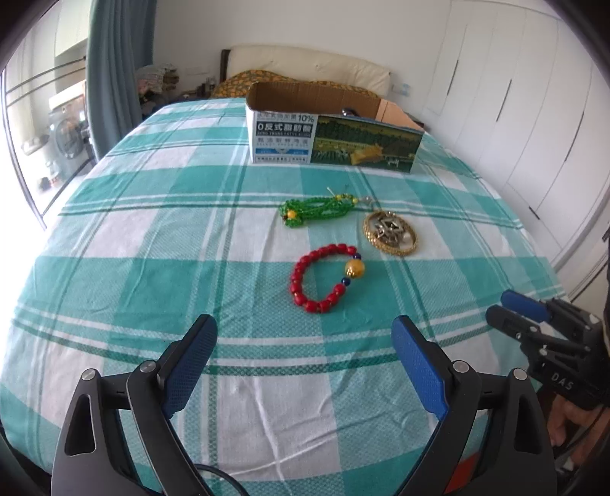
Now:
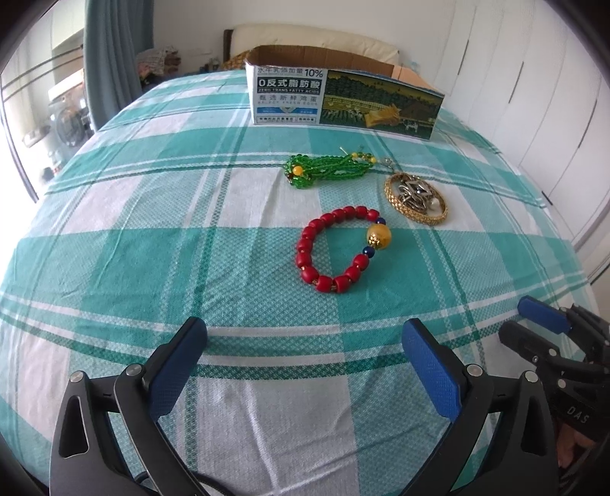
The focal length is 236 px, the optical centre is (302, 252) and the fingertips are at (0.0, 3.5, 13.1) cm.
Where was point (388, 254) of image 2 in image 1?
[362, 282]
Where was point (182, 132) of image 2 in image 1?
[189, 168]
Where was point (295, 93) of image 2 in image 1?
[289, 136]
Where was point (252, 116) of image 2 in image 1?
[251, 155]
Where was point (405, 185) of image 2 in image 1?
[380, 223]
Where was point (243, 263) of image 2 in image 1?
[250, 290]
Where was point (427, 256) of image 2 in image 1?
[395, 283]
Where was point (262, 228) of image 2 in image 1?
[263, 262]
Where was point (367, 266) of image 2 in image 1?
[344, 292]
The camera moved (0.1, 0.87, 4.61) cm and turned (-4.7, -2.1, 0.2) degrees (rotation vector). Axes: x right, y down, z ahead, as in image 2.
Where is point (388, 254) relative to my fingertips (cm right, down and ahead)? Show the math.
Same point in image 1: (362, 282)
Lens distortion: too large to triangulate
Estimated depth ≈ 15.6 cm
Right of the camera ≈ 6.0 cm
Down from the camera ≈ 0.1 cm
Offset = (right, down, depth) - fingertips = (6.0, 0.1, 15.6) - (0.0, 3.5, 13.1) = (6.0, -3.4, 2.5) cm
Between the fingers? no
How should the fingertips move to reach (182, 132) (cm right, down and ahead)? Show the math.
Same point in image 1: (189, 168)
Lens distortion: too large to triangulate
Estimated depth ≈ 24.4 cm
Right of the camera ≈ -15.3 cm
Down from the camera ≈ -15.3 cm
Offset = (right, down, depth) - fingertips = (-15.3, -15.3, 24.4) - (0.0, 3.5, 13.1) = (-15.3, -18.8, 11.3) cm
Between the fingers? no
